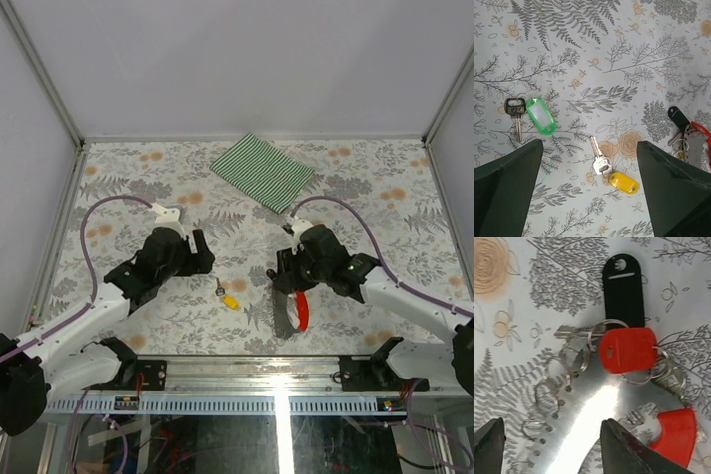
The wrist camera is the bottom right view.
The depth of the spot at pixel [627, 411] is 21 centimetres.
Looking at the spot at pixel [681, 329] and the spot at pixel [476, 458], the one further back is the spot at pixel [681, 329].
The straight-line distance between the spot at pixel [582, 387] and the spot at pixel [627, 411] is 3 centimetres.
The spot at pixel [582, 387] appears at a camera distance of 22 centimetres.
